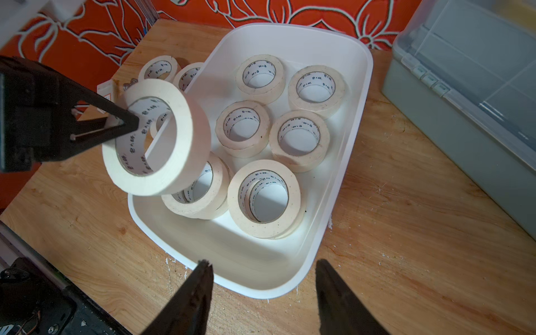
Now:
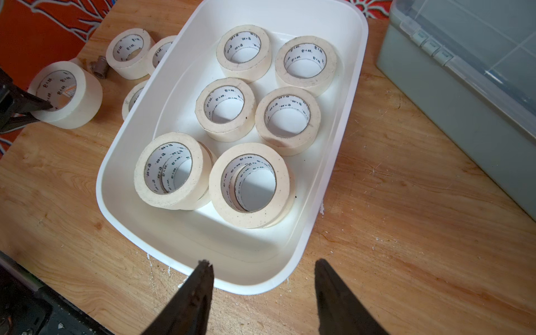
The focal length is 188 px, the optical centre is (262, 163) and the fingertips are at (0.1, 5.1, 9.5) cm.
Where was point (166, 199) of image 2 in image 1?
[188, 208]
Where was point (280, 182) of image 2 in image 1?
[292, 196]
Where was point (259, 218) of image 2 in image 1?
[272, 229]
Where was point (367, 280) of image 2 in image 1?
[374, 294]
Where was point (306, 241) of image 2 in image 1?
[315, 252]
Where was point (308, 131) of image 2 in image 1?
[318, 151]
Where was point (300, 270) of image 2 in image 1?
[309, 282]
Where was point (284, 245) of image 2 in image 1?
[294, 256]
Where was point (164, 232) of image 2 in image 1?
[183, 238]
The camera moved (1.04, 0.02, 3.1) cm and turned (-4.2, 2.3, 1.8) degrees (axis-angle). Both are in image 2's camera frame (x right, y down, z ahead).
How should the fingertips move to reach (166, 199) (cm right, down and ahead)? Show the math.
Match in image 1: (188, 208)
Lens distortion: small
Without the rotation = (188, 208) rotated by (4.2, -2.3, -1.8) degrees = (182, 197)
Shift in x = 182 − 166 = 16 px
Pixels from centre = 182 − 262 = -80 px
Depth = (focal length × move right − pixels from centre × move ahead) ÷ shift = (188 × 1.04 − (-80) × 3.1) ÷ 16 = (195.52 − (-248)) ÷ 16 = 443.52 ÷ 16 = 27.7 cm
Right of the camera ≈ -14.1 cm
Down from the camera ≈ 4.9 cm
Offset = (right, down, depth) − fingertips = (-14.1, 4.9, 27.7) − (0.1, 5.1, 9.5) = (-14.2, -0.2, 18.2) cm
Would the fingertips close on that exact spot? no
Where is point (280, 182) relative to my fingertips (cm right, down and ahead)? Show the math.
Match in image 1: (292, 196)
Lens distortion: small
Without the rotation = (292, 196) rotated by (4.2, -2.3, -1.8) degrees = (285, 181)
Shift in x = 285 − 280 = 5 px, too small to triangulate
Estimated depth ≈ 26.2 cm
Right of the camera ≈ 2.5 cm
Down from the camera ≈ 2.4 cm
Offset = (right, down, depth) − fingertips = (2.5, 2.4, 26.2) − (0.1, 5.1, 9.5) = (2.4, -2.7, 16.7) cm
Would the fingertips close on that exact spot? no
